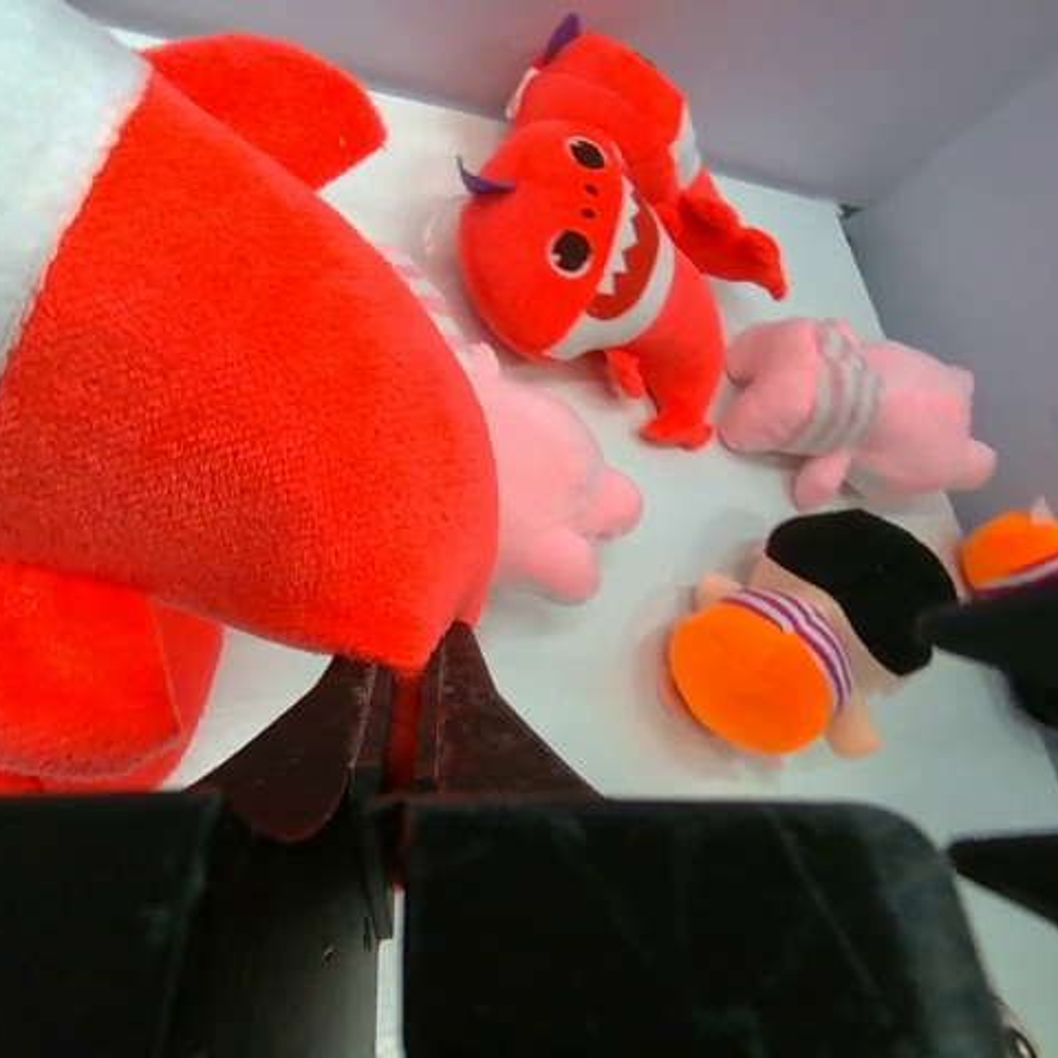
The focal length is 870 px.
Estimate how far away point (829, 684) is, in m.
0.432
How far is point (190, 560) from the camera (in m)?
0.114
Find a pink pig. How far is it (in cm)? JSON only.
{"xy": [873, 413], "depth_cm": 55.7}
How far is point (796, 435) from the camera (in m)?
0.549
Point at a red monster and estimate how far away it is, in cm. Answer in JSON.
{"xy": [574, 270], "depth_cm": 44.9}
